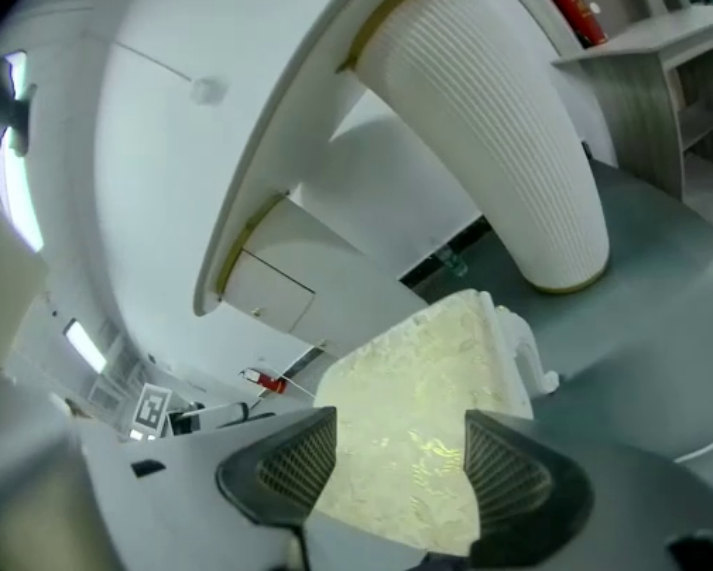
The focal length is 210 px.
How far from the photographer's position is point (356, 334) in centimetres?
67.6

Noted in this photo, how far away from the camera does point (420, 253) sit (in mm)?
990

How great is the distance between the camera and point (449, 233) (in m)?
0.90

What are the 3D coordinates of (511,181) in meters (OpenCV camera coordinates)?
(0.280, -0.206, 0.320)

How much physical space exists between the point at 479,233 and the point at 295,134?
80.6 centimetres

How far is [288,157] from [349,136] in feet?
1.17

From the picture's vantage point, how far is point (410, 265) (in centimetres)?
103.8

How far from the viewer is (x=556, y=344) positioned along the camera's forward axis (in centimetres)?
35.5

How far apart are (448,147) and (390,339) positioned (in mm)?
371

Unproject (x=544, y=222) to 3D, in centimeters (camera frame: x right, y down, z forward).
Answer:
(37.8, -14.4, 33.4)

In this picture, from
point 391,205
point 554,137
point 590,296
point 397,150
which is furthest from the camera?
point 391,205

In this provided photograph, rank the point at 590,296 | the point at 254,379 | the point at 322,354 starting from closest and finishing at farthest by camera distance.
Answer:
1. the point at 590,296
2. the point at 322,354
3. the point at 254,379

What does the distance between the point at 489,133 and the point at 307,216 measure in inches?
21.38

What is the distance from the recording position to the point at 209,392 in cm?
298.6

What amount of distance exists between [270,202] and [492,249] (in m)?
0.81

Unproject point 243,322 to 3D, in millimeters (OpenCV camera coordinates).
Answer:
(-887, 272, 1601)

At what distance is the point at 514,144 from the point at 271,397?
9.807 feet

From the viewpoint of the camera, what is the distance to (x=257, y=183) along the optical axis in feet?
1.44

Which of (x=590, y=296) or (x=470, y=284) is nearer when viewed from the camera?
(x=590, y=296)

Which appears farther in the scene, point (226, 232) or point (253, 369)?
point (253, 369)

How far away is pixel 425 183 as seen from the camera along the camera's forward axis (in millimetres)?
790

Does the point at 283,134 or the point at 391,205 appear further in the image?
the point at 391,205

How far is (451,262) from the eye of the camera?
807 mm
